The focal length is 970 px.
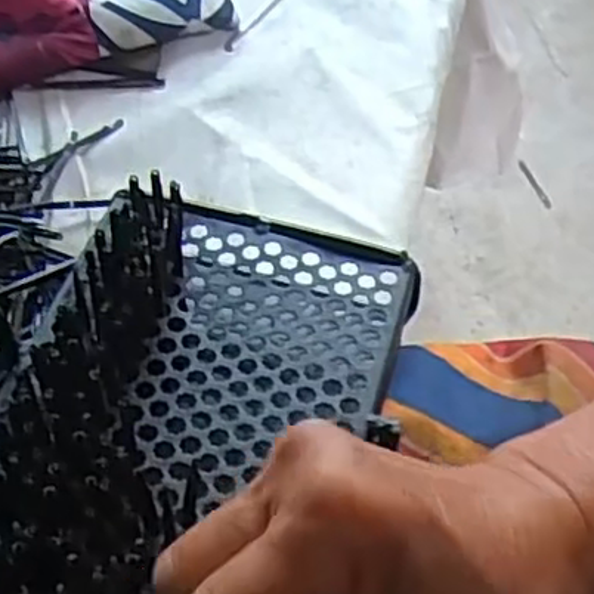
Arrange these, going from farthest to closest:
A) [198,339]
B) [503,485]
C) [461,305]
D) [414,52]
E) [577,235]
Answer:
[577,235] > [461,305] > [414,52] > [198,339] > [503,485]

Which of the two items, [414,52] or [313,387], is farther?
[414,52]

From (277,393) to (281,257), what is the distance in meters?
0.073

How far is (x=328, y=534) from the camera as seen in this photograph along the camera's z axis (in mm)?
230

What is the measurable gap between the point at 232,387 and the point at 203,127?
9.80 inches

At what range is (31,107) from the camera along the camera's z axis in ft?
1.970

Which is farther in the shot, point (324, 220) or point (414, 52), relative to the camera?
point (414, 52)

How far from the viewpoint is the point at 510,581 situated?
24.6 centimetres

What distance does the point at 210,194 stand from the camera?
1.861 ft

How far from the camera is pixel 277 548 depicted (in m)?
0.231

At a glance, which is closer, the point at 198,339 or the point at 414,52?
the point at 198,339

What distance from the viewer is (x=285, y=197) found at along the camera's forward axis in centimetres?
56.9

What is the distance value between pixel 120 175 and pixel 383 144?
165 mm

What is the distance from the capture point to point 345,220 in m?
0.563

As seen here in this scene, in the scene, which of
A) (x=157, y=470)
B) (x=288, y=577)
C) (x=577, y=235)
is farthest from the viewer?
(x=577, y=235)

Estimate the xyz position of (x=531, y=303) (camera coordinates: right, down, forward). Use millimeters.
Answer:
(301, 8, 1280)

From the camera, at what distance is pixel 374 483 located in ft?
0.782

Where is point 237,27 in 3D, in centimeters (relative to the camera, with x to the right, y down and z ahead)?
(-4.2, -18.8, 66.8)

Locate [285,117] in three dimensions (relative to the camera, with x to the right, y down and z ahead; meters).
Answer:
(-0.007, -0.114, 0.613)

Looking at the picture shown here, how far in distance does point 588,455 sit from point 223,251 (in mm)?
200

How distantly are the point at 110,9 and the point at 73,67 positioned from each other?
0.046m

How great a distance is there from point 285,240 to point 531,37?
1.405 meters

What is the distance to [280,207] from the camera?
568mm
